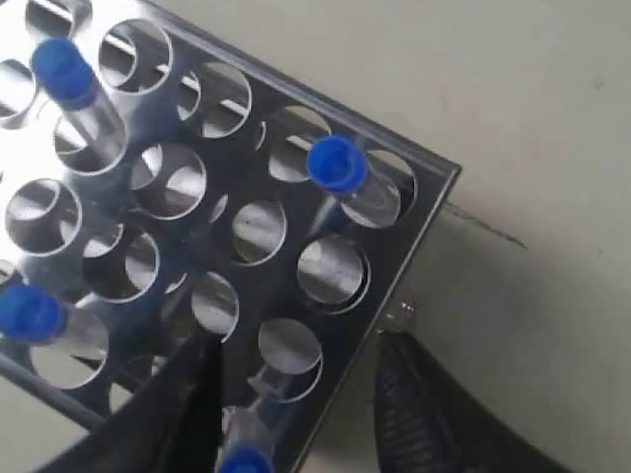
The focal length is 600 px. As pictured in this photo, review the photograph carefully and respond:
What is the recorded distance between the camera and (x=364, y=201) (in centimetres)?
15.8

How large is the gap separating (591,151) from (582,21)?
0.055m

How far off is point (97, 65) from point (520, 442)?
0.475 ft

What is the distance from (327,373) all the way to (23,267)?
88mm

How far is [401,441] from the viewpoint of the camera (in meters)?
0.099

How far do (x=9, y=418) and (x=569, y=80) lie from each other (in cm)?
26.7

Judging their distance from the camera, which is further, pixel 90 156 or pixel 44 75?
pixel 90 156

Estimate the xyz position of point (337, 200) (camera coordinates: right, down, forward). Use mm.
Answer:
(6, -10, 162)

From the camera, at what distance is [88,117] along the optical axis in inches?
6.17

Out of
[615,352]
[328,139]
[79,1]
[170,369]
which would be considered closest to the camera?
[170,369]

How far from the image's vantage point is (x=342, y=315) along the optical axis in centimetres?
15.9

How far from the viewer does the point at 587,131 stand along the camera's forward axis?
0.807 feet

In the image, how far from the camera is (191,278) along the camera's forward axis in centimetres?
16.4

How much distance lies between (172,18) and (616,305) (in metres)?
0.193

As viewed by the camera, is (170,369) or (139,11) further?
(139,11)

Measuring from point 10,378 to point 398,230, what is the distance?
11.1 cm

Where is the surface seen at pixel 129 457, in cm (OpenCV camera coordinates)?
(-2.2, 2.7, 7.4)

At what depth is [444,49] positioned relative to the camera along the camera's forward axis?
9.94 inches

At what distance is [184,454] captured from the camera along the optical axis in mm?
86

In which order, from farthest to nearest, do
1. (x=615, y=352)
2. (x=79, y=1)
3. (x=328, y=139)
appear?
(x=615, y=352), (x=79, y=1), (x=328, y=139)

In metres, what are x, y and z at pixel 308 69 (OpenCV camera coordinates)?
(-0.003, -0.071, 0.255)

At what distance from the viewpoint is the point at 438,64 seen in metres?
0.252

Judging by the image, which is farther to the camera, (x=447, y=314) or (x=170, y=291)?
(x=447, y=314)
